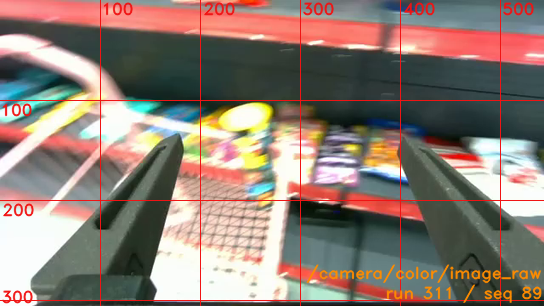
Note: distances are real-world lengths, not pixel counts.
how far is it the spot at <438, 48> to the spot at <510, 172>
0.484 meters.
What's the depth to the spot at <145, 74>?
0.989 meters.
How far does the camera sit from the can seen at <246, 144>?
0.455 meters.
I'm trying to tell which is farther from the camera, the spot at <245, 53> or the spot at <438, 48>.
The spot at <245, 53>.
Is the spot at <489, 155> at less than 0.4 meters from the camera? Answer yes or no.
No.
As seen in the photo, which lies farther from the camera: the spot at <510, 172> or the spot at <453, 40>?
The spot at <510, 172>.
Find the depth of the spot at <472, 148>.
0.778 meters.
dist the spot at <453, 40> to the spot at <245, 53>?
0.573 meters.
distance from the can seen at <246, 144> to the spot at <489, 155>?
0.675 meters.
